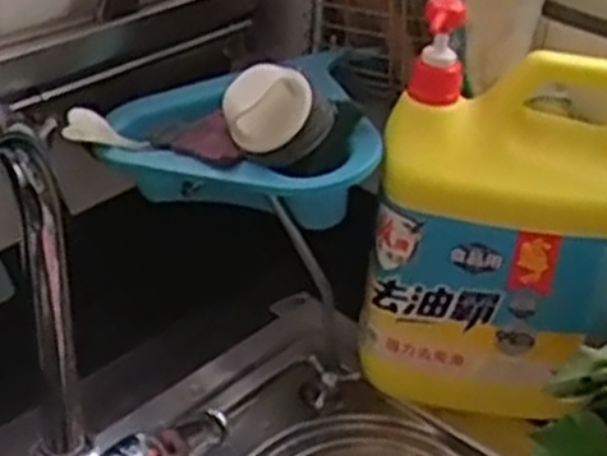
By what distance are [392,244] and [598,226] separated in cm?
15.1

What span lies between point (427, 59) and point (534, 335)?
0.736 ft

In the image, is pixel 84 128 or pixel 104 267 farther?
pixel 104 267

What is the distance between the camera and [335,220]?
73.7 centimetres

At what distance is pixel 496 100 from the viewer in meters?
0.70

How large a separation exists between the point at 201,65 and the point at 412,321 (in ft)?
1.09

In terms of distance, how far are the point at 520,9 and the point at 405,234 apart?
7.94 inches

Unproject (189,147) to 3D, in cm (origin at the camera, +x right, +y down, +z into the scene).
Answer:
(-8.5, -6.0, 76.2)

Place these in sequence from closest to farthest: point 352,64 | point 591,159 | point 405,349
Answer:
point 591,159, point 405,349, point 352,64

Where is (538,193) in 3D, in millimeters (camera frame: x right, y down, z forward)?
(171, -25, 723)

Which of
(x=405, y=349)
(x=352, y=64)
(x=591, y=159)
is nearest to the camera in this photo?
(x=591, y=159)

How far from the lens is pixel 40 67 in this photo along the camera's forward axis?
2.659 feet

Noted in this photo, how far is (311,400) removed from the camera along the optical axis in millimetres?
842

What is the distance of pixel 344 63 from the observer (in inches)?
34.50

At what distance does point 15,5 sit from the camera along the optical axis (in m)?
0.78

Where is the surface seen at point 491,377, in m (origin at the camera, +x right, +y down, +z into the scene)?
(0.146, 0.116, 0.775)

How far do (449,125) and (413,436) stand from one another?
0.27m

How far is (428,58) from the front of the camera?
716 millimetres

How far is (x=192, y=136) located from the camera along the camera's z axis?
76.5cm

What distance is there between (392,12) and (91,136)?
25.1 cm

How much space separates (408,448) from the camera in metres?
0.81

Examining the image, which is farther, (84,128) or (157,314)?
(157,314)

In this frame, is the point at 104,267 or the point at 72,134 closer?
the point at 72,134
